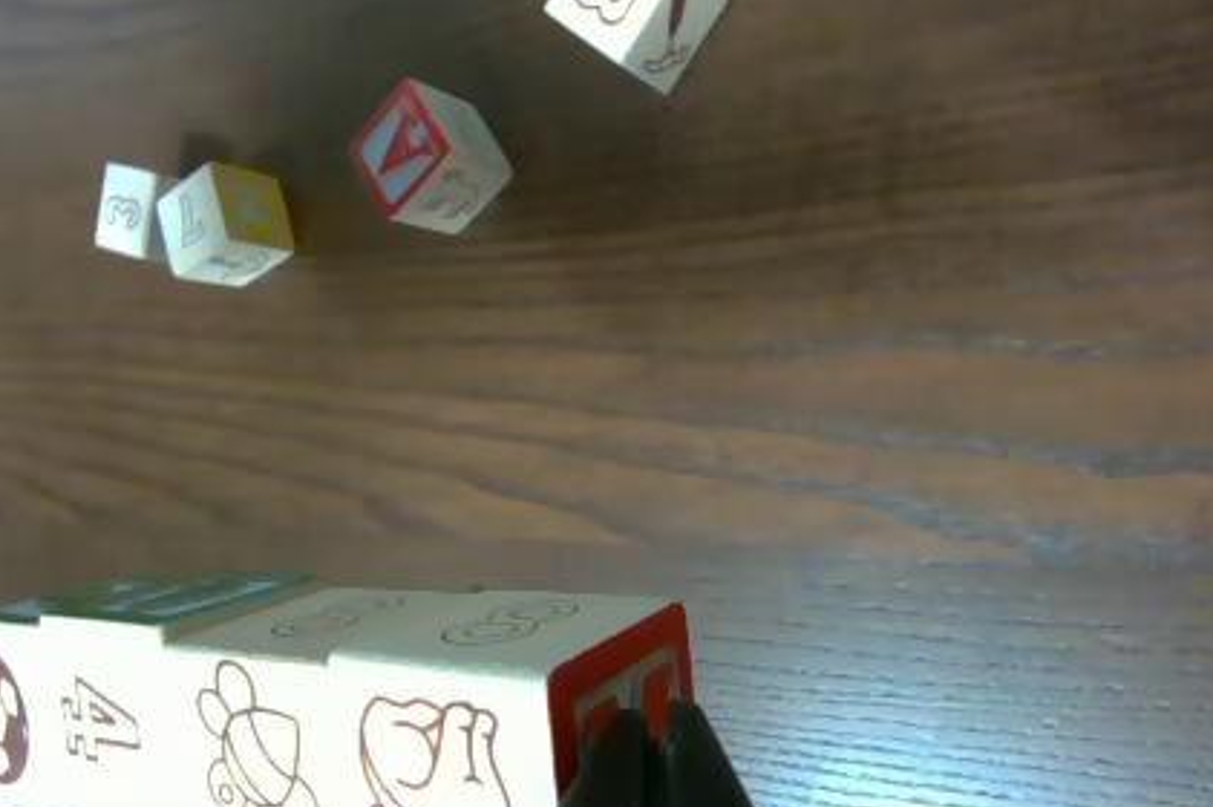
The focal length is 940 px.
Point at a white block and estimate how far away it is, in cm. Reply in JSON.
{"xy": [430, 165], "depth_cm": 26.3}
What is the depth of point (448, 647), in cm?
10.2
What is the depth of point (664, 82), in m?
0.255
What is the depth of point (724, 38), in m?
0.251
